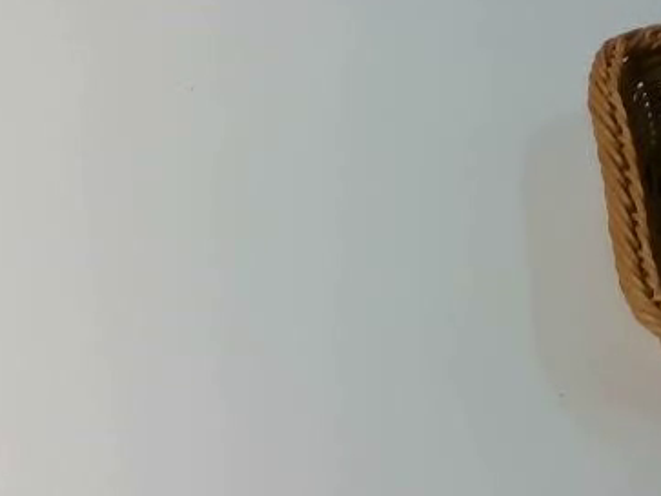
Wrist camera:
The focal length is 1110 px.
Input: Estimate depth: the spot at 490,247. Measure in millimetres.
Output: 539 millimetres
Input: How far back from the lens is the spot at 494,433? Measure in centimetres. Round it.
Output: 46 centimetres
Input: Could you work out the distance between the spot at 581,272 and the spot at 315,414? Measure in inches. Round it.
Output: 6 inches
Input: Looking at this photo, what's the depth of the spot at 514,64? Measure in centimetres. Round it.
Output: 64 centimetres
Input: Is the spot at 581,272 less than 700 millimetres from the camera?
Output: yes
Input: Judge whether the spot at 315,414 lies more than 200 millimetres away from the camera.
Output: yes
